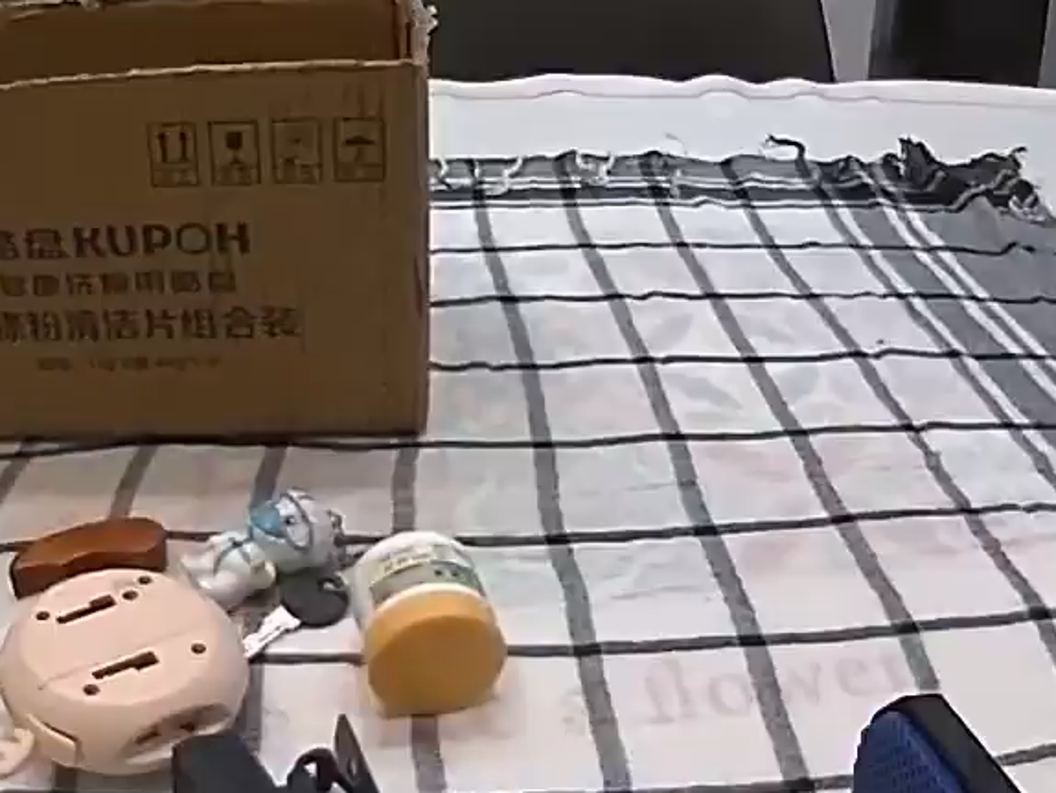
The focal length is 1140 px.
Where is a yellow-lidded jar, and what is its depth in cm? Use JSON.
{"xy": [435, 648], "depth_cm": 30.9}
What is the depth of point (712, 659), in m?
0.337
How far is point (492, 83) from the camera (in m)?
0.852
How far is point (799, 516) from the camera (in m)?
0.396
